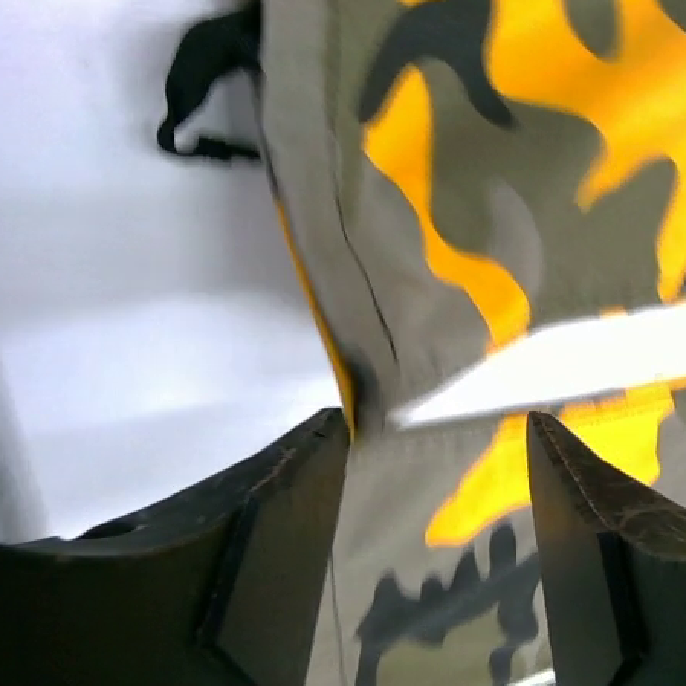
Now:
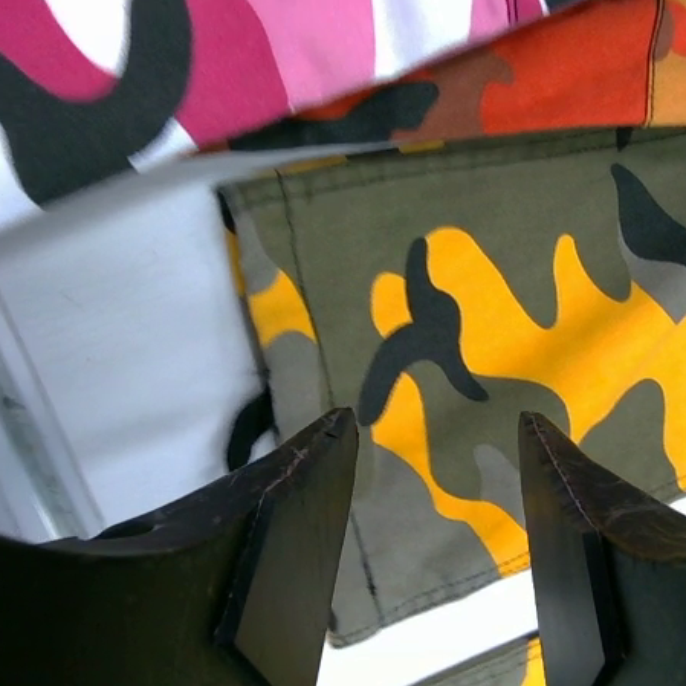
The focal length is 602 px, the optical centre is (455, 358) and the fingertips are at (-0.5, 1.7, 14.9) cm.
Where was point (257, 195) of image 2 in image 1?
out of view
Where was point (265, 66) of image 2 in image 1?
out of view
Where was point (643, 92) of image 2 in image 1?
out of view
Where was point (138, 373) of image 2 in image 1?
out of view
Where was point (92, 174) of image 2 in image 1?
out of view
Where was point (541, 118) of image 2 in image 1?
out of view
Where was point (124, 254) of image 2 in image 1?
out of view
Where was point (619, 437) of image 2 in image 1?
[619, 219]
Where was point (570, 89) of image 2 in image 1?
out of view
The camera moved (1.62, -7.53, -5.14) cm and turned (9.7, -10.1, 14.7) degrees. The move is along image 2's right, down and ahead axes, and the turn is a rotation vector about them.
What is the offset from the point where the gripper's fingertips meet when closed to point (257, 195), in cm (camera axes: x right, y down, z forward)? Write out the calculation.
In image 1: out of view, so can't triangulate
Estimated depth ≈ 20.6 cm
Right of the camera = (x - centre x) · depth / focal length = (257 - 455) · 20.6 / 602 = -6.8 cm
Down from the camera = (y - centre y) · depth / focal length = (195 - 358) · 20.6 / 602 = -5.6 cm
From the fingertips = (right, down, depth) - fingertips = (-6.8, -5.6, 20.6) - (-0.5, 1.7, 14.9) = (-6.3, -7.3, 5.7) cm
Would the fingertips close on that exact spot? no
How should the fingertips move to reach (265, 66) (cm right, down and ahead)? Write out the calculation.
In image 1: out of view, so can't triangulate
Estimated depth ≈ 14.5 cm
Right of the camera = (x - centre x) · depth / focal length = (265 - 455) · 14.5 / 602 = -4.6 cm
Down from the camera = (y - centre y) · depth / focal length = (66 - 358) · 14.5 / 602 = -7.0 cm
From the fingertips = (right, down, depth) - fingertips = (-4.6, -7.0, 14.5) - (-0.5, 1.7, 14.9) = (-4.1, -8.7, -0.4) cm
Would the fingertips close on that exact spot? no
